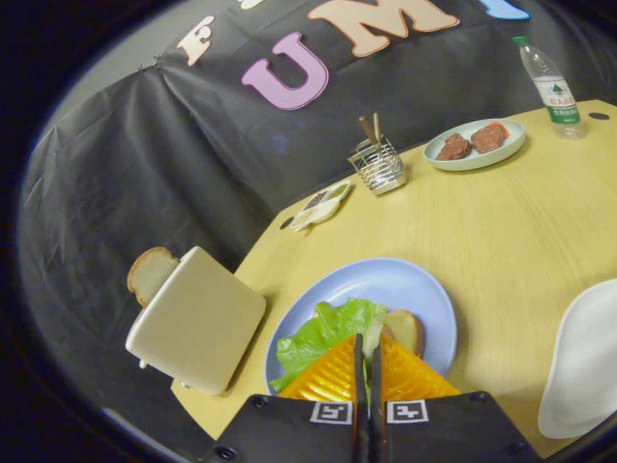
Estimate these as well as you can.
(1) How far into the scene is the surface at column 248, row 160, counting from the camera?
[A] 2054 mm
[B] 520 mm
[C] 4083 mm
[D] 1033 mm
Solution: D
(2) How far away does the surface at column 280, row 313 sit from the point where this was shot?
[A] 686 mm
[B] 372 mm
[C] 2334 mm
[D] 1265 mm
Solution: B
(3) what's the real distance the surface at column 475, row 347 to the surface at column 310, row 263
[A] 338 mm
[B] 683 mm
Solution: A
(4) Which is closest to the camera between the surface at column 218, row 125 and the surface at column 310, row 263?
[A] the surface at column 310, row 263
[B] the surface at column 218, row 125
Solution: A
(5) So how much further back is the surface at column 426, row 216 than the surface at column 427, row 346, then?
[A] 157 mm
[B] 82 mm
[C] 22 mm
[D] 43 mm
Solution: A
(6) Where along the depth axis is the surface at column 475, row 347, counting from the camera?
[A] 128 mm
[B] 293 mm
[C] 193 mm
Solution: A
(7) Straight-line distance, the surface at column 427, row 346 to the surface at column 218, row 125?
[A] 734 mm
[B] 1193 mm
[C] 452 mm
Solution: B
